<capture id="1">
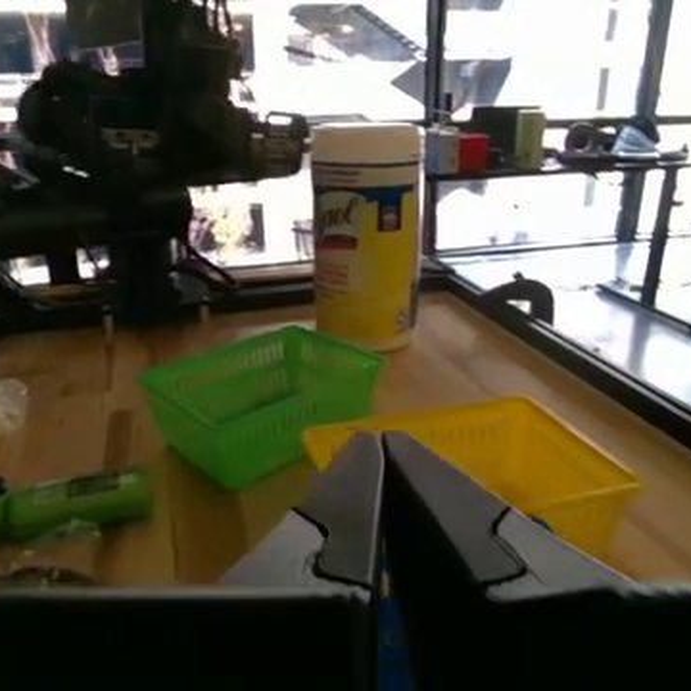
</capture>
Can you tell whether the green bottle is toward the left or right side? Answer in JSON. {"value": "left"}
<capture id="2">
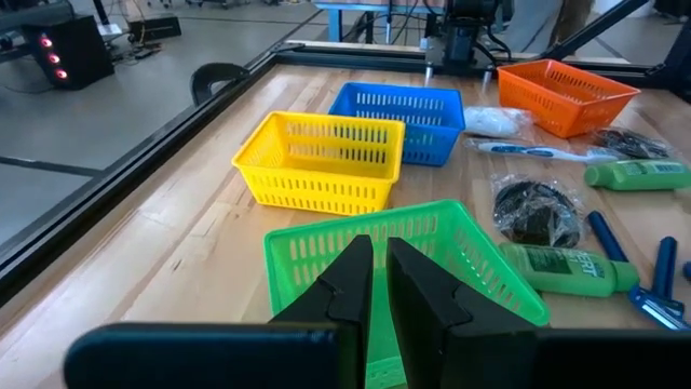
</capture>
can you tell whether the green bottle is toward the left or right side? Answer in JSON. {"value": "right"}
